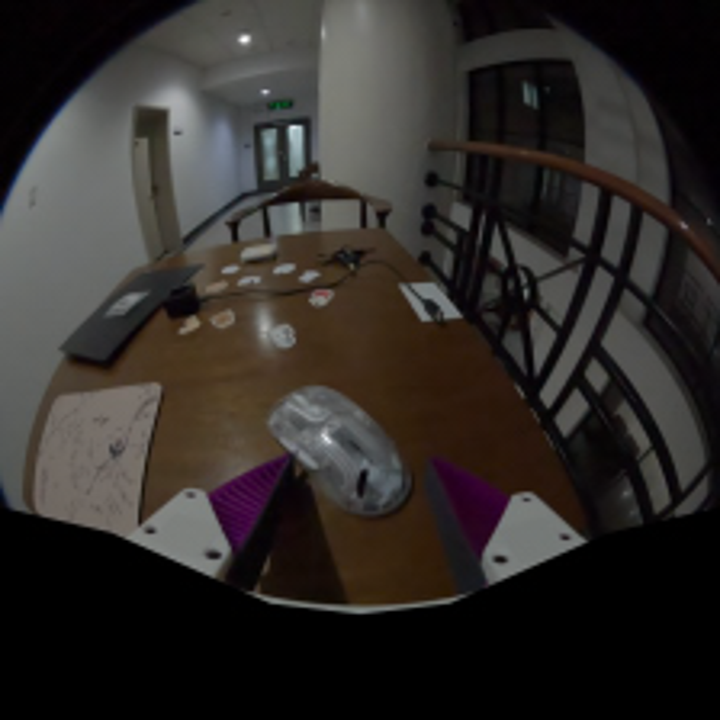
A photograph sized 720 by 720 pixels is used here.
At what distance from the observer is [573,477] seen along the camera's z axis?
1.919ft

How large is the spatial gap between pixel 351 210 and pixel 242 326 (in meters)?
1.43

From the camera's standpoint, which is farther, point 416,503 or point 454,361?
point 454,361

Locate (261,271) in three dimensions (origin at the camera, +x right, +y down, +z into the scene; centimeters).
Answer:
(-17.6, -15.6, 46.6)

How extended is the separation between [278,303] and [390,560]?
1.122 feet

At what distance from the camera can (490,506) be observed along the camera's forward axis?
9.8 centimetres

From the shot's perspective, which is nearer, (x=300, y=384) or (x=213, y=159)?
(x=300, y=384)

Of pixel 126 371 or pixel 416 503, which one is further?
pixel 126 371

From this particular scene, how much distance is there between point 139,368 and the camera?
0.28 m

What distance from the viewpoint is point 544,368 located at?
2.327 ft

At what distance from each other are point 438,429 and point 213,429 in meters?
0.20

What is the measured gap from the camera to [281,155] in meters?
5.19

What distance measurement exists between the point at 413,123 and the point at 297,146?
19.333 ft

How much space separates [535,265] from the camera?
119.97 inches

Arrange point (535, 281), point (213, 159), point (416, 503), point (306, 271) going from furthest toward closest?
point (213, 159), point (535, 281), point (306, 271), point (416, 503)

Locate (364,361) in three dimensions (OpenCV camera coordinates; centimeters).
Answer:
(0.4, 0.3, 29.1)

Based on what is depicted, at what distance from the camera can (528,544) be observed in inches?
2.56

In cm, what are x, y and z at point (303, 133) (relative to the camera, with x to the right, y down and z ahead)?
(-133.3, -529.6, 487.8)

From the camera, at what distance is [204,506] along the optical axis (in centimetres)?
8.8

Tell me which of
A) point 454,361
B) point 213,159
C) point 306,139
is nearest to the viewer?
point 454,361

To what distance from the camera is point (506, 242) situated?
2.643ft

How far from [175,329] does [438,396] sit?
357mm

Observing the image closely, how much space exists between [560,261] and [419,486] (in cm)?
449.3
